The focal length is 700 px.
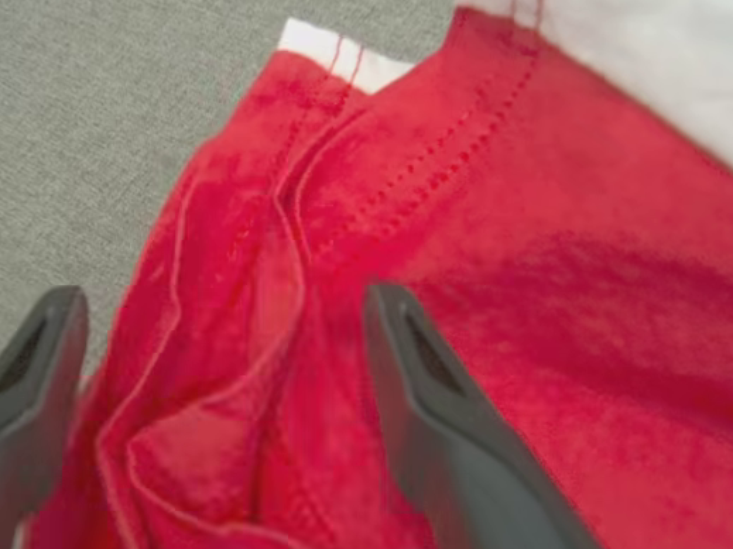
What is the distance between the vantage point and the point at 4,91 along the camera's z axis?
0.681ft

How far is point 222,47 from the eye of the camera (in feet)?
0.72

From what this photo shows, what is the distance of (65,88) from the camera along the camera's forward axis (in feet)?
0.68

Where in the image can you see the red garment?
(636,336)

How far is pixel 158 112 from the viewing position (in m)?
0.20

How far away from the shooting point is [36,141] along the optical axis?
0.650ft
